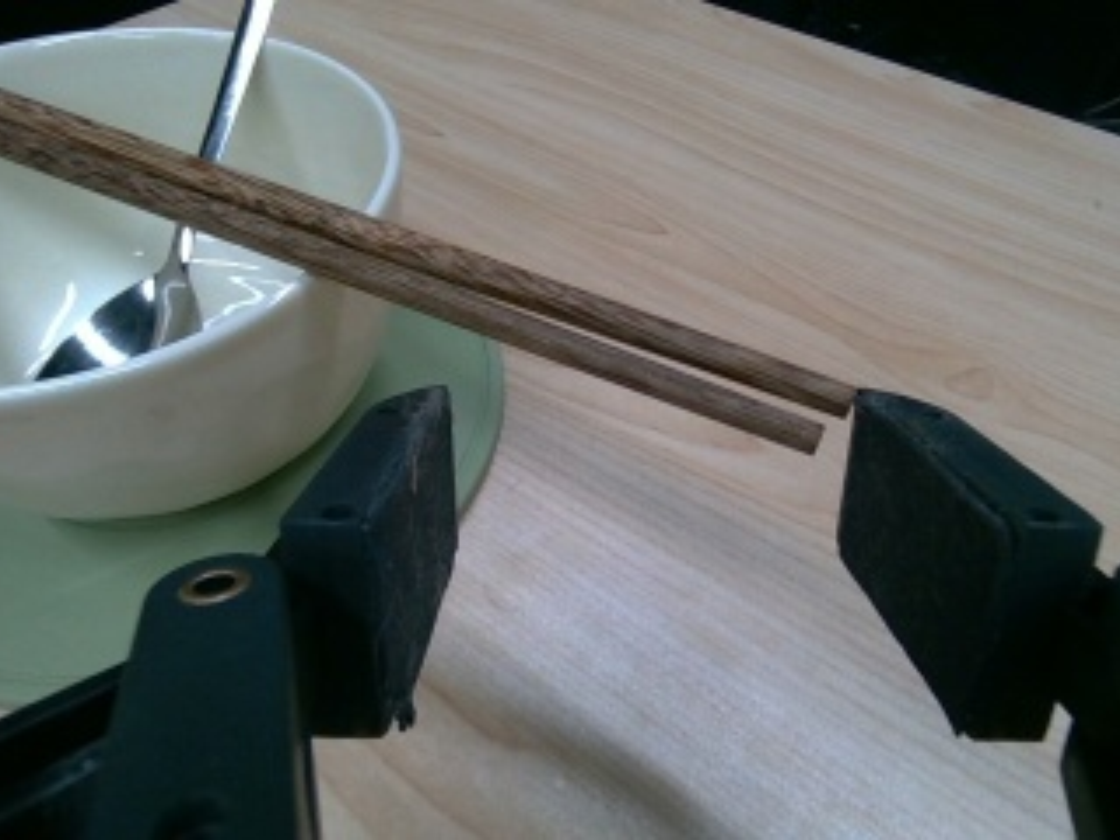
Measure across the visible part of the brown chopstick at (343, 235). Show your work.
Physical size ≈ 1.0 cm
Opposite edges: (329, 275), (353, 210)
Size in pixels = √((353 − 329)² + (275 − 210)²) = 69 px
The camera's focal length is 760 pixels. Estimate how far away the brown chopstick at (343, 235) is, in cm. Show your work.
Depth = focal length × physical size / size in pixels = 760 × 1.0 / 69 = 11.0 cm
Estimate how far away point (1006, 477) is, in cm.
7.8
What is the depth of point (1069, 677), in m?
0.07
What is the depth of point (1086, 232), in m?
0.26
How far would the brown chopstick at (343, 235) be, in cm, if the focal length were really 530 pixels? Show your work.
Depth = focal length × physical size / size in pixels = 530 × 1.0 / 69 = 7.7 cm
